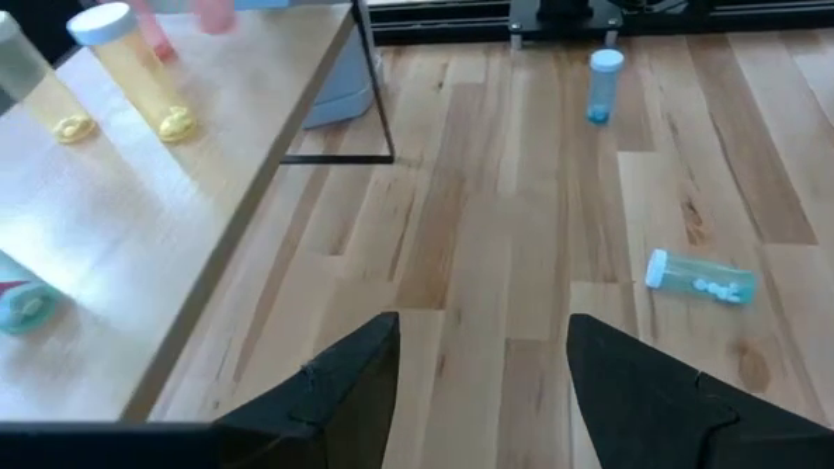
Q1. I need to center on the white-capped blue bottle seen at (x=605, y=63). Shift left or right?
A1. Right

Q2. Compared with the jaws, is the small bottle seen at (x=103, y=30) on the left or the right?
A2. Left

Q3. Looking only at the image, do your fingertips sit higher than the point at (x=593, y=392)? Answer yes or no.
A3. Yes

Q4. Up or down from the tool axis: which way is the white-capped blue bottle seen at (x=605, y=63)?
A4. Up

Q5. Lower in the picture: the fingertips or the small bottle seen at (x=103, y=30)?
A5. The fingertips

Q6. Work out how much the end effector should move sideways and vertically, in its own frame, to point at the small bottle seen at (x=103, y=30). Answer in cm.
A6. 16.4 cm left / 8.2 cm up

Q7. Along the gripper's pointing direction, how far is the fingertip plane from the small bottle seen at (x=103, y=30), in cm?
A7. Around 12.4 cm

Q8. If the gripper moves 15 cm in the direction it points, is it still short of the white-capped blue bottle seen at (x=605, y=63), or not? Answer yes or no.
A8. Yes

